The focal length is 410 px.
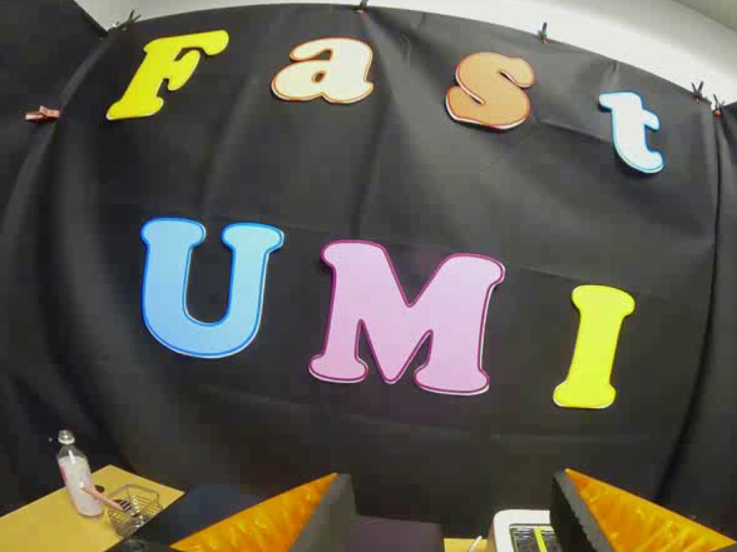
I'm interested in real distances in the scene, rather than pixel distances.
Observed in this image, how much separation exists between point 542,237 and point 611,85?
58.6 centimetres

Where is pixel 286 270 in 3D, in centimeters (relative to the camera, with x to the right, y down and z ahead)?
(-16.7, -1.4, 82.4)

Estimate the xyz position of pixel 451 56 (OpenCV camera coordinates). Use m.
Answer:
(0.173, -0.635, 0.877)

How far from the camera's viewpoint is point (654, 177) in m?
0.804

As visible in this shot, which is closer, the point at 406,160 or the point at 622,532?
the point at 622,532

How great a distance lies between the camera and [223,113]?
0.891 m

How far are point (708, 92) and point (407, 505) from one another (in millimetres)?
1659

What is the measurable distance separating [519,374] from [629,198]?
1.771 ft

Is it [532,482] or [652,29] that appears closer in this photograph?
[532,482]

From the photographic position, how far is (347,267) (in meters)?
0.808

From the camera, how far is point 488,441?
73.5cm

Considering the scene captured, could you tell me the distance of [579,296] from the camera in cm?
76.9

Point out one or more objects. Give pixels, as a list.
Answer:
- yellow table [39, 545]

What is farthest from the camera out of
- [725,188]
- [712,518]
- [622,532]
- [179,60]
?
[179,60]

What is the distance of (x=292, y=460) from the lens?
770mm

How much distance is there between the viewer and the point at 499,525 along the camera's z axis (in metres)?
0.445

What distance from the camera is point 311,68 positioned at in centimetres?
89.2

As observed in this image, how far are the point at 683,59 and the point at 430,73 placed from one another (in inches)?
37.78
